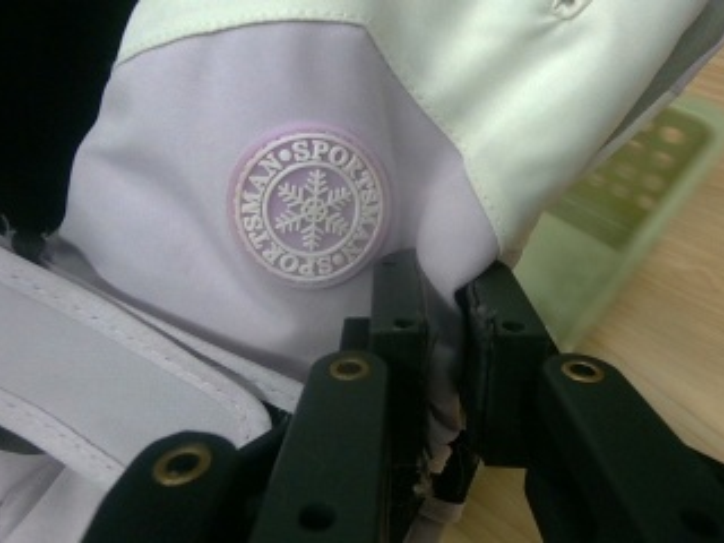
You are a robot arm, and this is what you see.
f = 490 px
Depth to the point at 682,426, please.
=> 0.216 m.
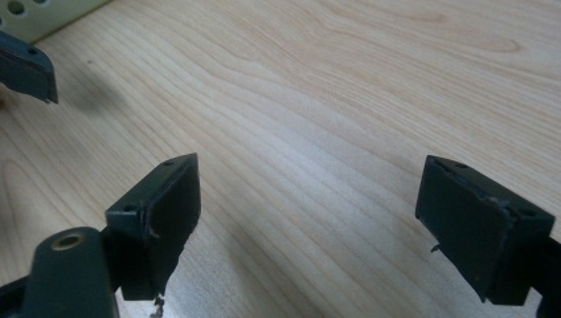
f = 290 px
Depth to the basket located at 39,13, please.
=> 0.191 m.
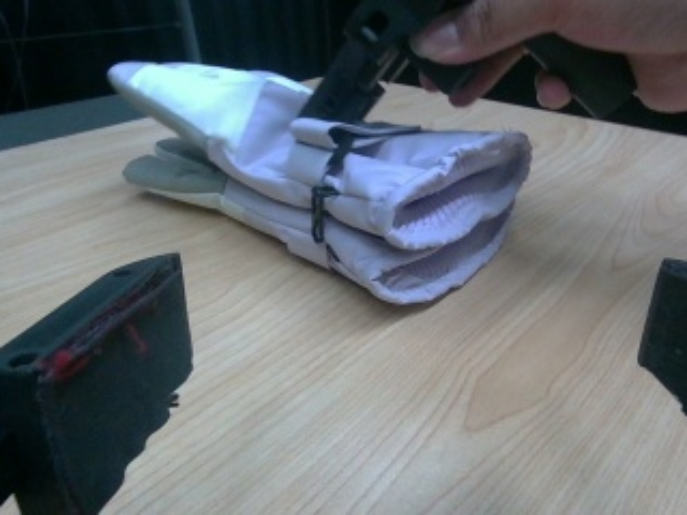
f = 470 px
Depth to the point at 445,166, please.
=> 0.186 m.
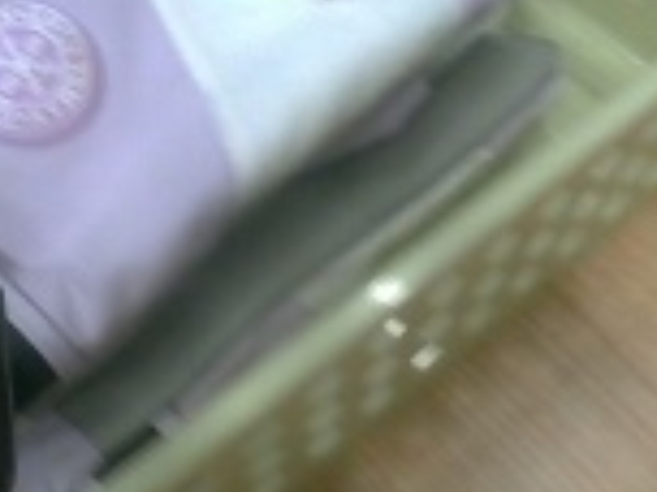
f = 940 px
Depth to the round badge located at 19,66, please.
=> 0.183 m.
